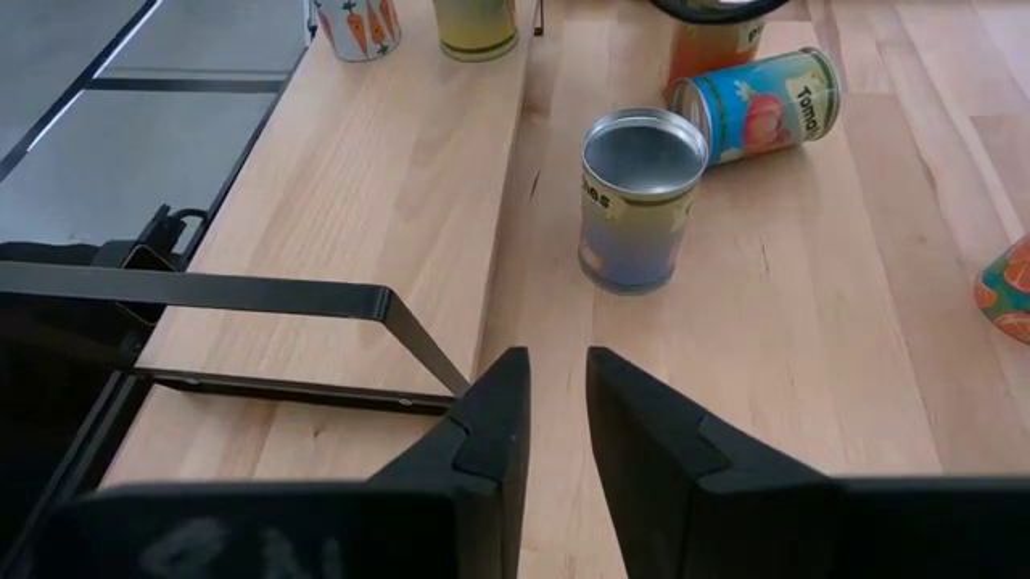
Quick check: width of the upright silver-topped can in cm? Just the number.
5.9
Can u tell how long the upright silver-topped can is
[cm] Just the number.
11.3
Range to the upright silver-topped can in cm? Just the number.
26.8
